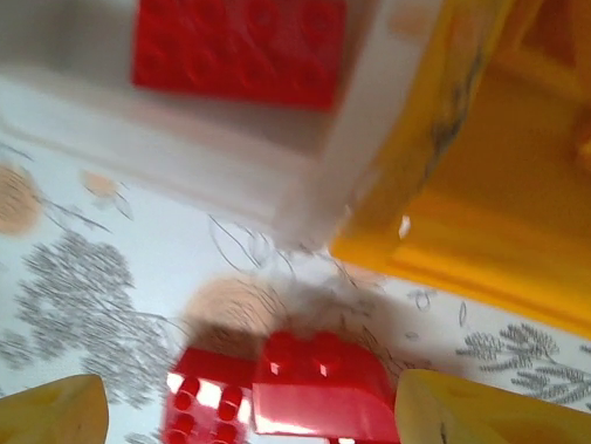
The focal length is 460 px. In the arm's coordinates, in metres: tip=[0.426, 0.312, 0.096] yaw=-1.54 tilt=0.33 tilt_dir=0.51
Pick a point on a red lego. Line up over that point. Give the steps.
Red lego: at (251, 46)
Spot straight below the gripper: (281, 282)
Offset right in the picture ≈ -0.008 m
Offset up in the picture ≈ 0.079 m
Picture right, in the arm's axes = (cos(yaw), sin(yaw)) = (cos(-1.54), sin(-1.54)) = (0.031, -1.000)
Picture up, in the arm's axes = (-sin(yaw), cos(yaw)) = (1.000, 0.031)
Move = offset right × picture right + offset up × picture up = -0.008 × (0.031, -1.000) + 0.079 × (1.000, 0.031) = (0.079, 0.010) m
Goal = tip + move = (0.426, 0.312) + (0.079, 0.010) = (0.505, 0.322) m
Length of the move = √(0.079² + 0.010²) = 0.080 m
Lined up before moving (within 0.02 m)? 0.080 ≥ 0.02, so no
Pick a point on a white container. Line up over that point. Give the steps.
White container: at (14, 26)
Spot straight below the gripper: (281, 282)
Offset right in the picture ≈ -0.077 m
Offset up in the picture ≈ 0.087 m
Picture right, in the arm's axes = (cos(yaw), sin(yaw)) = (cos(-1.54), sin(-1.54)) = (0.031, -1.000)
Picture up, in the arm's axes = (-sin(yaw), cos(yaw)) = (1.000, 0.031)
Move = offset right × picture right + offset up × picture up = -0.077 × (0.031, -1.000) + 0.087 × (1.000, 0.031) = (0.085, 0.080) m
Goal = tip + move = (0.426, 0.312) + (0.085, 0.080) = (0.511, 0.392) m
Length of the move = √(0.085² + 0.080²) = 0.117 m
Lined up before moving (within 0.02 m)? 0.117 ≥ 0.02, so no
